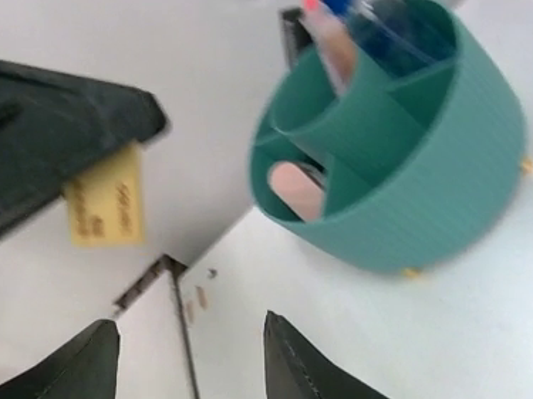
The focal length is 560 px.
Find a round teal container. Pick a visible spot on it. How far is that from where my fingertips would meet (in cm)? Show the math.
Where the fingertips would meet: at (190, 329), depth ≈ 14.9 cm
Round teal container: at (421, 152), depth ≈ 26.1 cm
Ahead = object depth - fingertip depth = 26.1 - 14.9 = 11.2 cm
Right of the fingertips ≈ 10.4 cm
Down from the fingertips ≈ -6.8 cm
Total distance = sqrt(ahead^2 + right^2 + down^2) = sqrt(11.2^2 + 10.4^2 + (-6.8)^2) = 16.7 cm
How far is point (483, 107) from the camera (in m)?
0.274
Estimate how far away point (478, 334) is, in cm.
30.4
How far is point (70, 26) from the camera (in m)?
0.426
